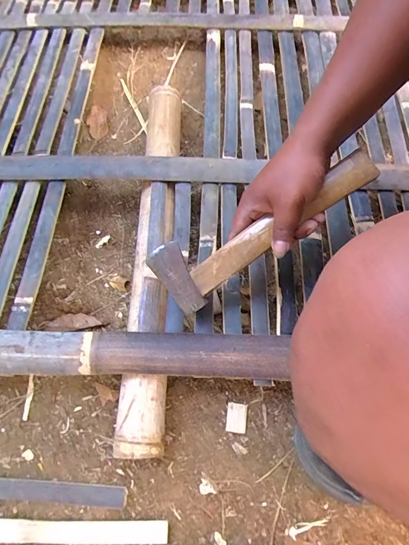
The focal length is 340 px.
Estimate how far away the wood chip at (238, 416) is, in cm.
45.8
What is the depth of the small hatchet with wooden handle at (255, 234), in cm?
39.6
